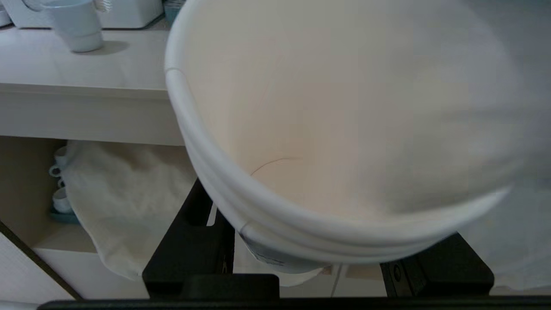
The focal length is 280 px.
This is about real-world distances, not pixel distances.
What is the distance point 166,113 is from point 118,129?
0.10 m

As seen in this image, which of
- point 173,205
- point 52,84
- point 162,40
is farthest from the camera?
point 173,205

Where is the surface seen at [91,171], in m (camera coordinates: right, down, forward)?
(-0.485, 0.046, 0.731)

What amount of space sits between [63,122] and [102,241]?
0.41 metres

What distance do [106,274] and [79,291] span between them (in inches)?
8.68

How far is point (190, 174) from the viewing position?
674mm

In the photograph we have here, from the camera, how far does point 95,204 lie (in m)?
0.73

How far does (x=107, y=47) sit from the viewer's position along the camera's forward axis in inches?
20.47

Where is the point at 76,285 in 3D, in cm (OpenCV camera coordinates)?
(-64.5, 42.7, 89.4)

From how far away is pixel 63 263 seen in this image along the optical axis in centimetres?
79.1

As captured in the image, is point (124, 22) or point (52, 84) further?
point (124, 22)

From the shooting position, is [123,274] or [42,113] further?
[123,274]

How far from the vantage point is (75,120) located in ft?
1.45

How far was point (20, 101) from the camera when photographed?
0.42 metres

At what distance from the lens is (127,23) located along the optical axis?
0.59 m

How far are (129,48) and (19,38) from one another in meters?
0.25

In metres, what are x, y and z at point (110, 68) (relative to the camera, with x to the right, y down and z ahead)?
(-0.264, -0.137, 0.444)

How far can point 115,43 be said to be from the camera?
537 millimetres

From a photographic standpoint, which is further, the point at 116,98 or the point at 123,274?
the point at 123,274

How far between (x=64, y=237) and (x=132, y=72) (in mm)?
623

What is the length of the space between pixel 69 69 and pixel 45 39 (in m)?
0.19

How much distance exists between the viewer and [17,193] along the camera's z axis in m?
0.71

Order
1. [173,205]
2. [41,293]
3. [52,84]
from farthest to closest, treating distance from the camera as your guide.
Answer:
[41,293] > [173,205] > [52,84]
